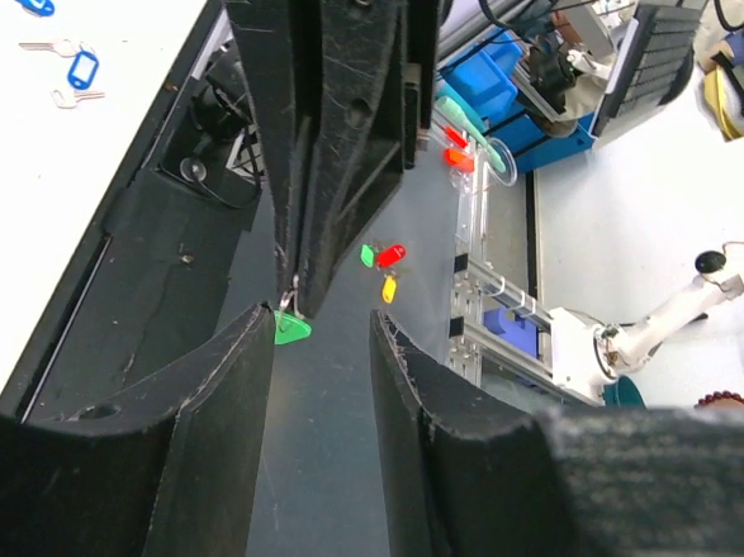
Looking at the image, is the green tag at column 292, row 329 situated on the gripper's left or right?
Left.
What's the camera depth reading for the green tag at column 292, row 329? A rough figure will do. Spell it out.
Eight inches.
